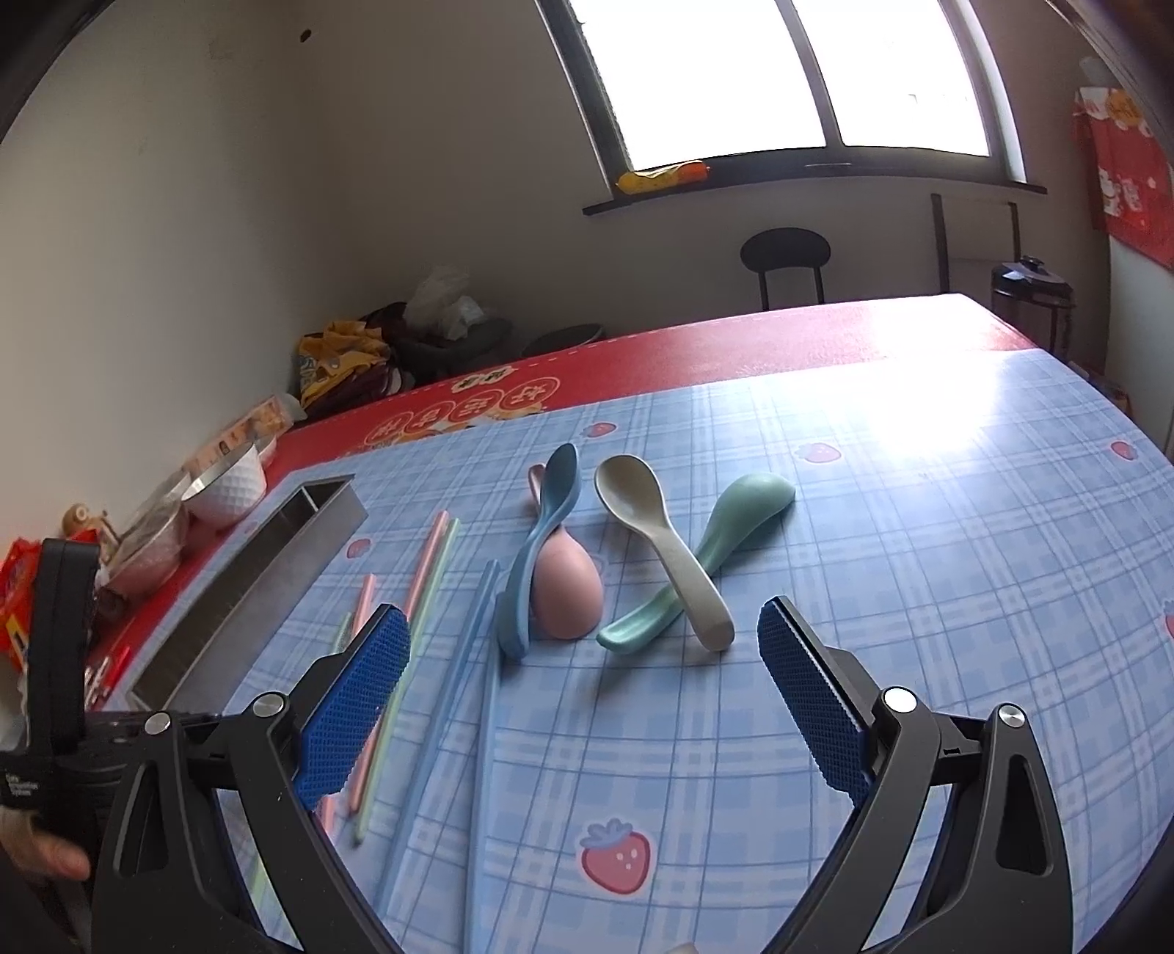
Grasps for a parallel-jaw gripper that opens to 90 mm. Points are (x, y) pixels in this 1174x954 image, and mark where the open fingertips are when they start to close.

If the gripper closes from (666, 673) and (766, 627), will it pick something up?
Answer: No

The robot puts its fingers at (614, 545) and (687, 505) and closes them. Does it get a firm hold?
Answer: Yes

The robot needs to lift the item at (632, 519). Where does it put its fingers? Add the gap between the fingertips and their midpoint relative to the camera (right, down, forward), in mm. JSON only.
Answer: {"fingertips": [[625, 561], [696, 528]], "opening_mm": 41, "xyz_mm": [43, 30, 234]}

